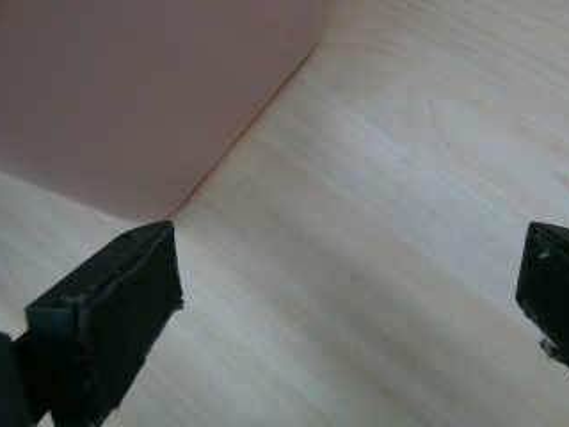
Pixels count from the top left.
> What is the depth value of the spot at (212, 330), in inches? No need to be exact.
~7 in
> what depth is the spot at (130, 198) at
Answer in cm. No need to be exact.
~17 cm
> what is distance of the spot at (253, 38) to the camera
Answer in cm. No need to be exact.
~16 cm
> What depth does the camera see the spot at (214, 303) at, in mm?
~180 mm
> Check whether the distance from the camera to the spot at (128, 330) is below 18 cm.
yes
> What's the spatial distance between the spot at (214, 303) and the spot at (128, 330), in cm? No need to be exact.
~11 cm
